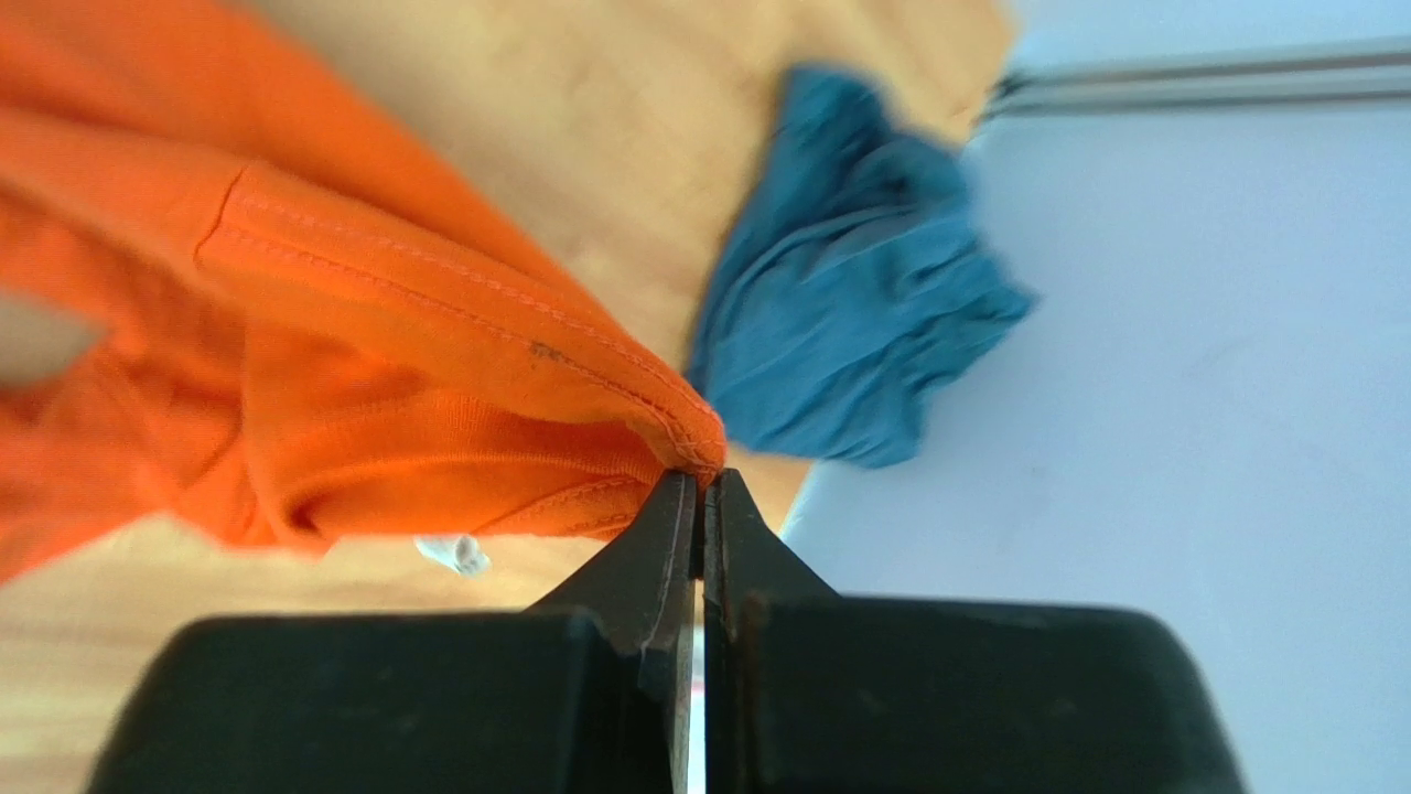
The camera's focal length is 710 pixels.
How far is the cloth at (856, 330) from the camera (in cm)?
46.7
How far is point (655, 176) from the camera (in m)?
0.399
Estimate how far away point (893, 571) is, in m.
0.549
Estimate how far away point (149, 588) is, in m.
0.302
